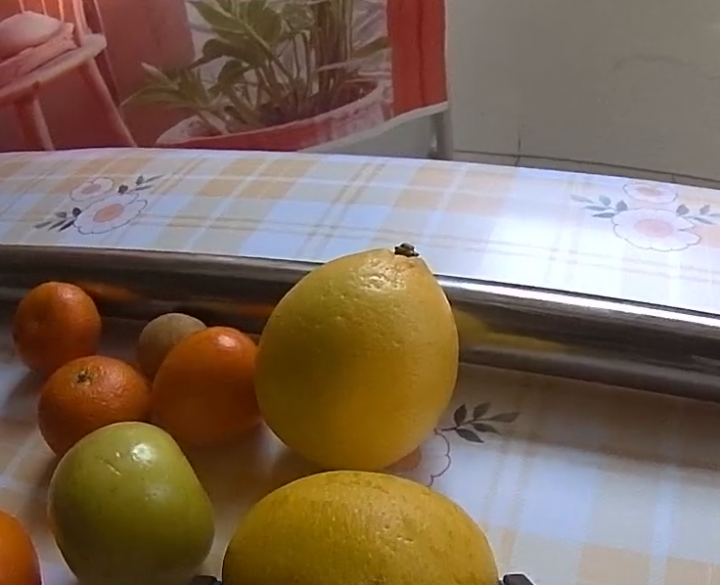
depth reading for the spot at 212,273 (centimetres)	27.4
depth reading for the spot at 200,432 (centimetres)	22.8
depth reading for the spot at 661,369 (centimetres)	21.6
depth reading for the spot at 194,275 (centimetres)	27.6
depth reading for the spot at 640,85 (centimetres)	119.1
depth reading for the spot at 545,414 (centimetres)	23.4
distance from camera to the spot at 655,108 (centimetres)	120.7
